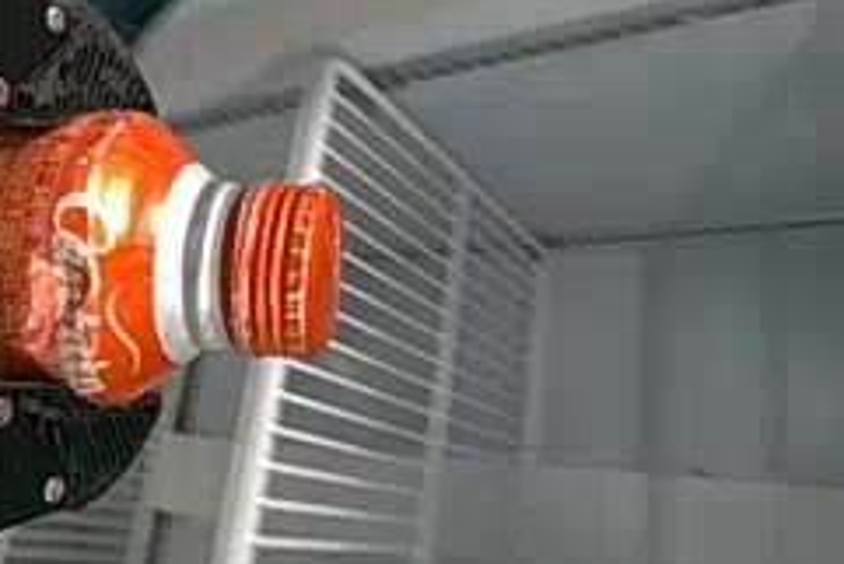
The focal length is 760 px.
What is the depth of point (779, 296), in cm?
58.8
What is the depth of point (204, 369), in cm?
88.8
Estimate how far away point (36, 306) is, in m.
0.140
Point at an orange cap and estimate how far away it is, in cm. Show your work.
Position in the image: (285, 229)
Endpoints: (285, 187), (285, 355)
Size in pixels = 355 - 187 = 168 px
Actual size ~ 3.5 cm
Distance from the camera = focal length * actual size / size in pixels = 760 * 3.5 / 168 = 15.8 cm
